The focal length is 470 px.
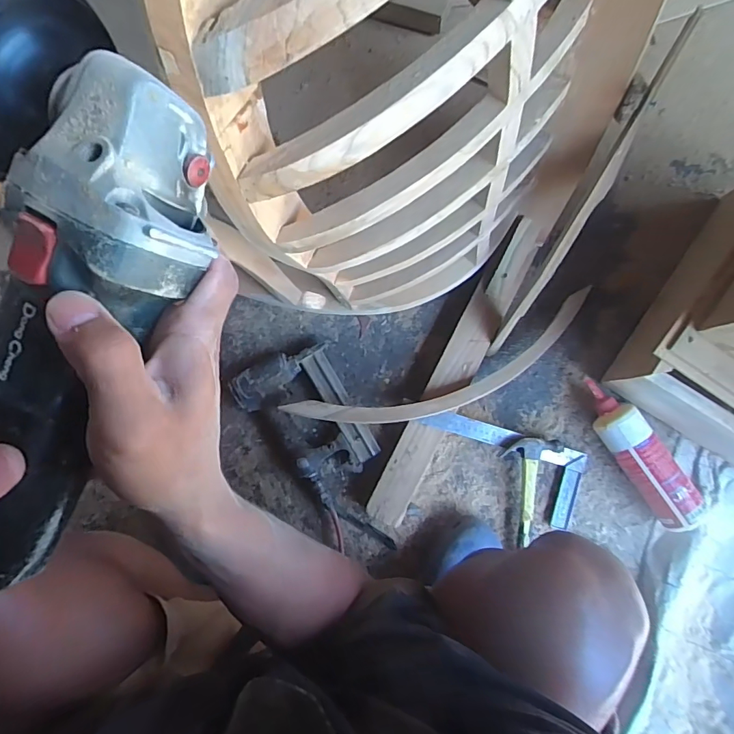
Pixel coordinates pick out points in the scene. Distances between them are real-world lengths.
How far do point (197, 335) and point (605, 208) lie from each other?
30.55 inches

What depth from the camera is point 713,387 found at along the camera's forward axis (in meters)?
0.560

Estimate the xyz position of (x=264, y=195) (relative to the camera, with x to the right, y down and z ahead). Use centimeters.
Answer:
(-6.4, -10.7, 29.1)

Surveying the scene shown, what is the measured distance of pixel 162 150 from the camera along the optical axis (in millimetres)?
201

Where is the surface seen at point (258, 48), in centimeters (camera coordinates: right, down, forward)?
(-4.9, -14.5, 21.2)

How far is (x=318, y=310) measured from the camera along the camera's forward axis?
24.34 inches

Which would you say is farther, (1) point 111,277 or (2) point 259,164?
(2) point 259,164

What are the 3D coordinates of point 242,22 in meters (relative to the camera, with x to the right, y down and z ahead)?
(-0.054, -0.151, 0.204)

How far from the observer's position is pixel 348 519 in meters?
0.746

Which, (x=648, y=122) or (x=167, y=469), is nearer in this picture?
(x=167, y=469)

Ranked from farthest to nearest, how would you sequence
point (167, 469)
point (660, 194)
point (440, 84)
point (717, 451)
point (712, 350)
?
point (660, 194) → point (717, 451) → point (712, 350) → point (440, 84) → point (167, 469)

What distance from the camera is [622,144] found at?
429mm

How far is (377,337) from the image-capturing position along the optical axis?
2.548 ft

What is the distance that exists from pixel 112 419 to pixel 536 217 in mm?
613

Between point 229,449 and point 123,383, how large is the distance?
0.612 m

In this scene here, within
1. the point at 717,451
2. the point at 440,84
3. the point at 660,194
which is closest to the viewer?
the point at 440,84

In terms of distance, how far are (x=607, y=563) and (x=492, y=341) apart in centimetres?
42.3

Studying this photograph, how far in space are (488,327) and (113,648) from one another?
0.600 m

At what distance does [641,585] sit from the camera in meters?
0.678

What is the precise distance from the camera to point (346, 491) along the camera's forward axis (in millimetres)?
750

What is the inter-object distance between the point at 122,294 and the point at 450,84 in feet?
0.707

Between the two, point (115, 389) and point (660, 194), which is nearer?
point (115, 389)

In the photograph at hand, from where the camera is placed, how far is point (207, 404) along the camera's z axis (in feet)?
0.729
